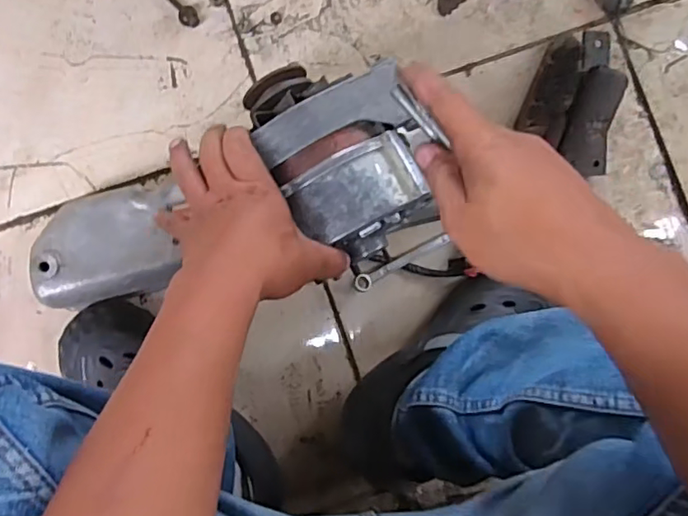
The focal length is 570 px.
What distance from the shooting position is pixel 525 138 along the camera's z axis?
31.6cm

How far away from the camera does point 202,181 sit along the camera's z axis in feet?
1.308

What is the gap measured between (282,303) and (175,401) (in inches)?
14.21

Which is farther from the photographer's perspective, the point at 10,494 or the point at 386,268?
the point at 386,268

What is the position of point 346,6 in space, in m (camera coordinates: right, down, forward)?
(0.000, -0.285, 0.628)

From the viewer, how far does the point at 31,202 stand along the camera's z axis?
583mm

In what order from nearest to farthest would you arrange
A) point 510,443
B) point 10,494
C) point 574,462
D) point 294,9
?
point 10,494, point 574,462, point 510,443, point 294,9

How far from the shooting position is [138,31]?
0.590 meters

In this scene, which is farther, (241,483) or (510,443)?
(241,483)

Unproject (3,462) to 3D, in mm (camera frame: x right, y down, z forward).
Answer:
(-160, 95, 251)

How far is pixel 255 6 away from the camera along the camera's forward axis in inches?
23.99

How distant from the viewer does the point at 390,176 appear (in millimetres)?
417

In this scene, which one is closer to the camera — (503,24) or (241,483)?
(241,483)

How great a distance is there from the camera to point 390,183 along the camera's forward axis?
0.415 m

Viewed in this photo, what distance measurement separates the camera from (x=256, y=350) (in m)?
0.626

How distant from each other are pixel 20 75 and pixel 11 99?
2.8cm

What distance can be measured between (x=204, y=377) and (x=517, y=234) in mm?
169

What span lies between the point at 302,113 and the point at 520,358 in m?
0.275

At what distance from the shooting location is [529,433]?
1.470 feet

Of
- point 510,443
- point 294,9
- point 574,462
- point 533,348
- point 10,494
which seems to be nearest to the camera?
point 10,494

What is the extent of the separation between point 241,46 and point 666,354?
50.7 cm

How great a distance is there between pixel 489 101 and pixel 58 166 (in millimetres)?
485

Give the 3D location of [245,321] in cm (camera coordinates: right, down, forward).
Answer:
(-5.8, 3.5, 31.7)
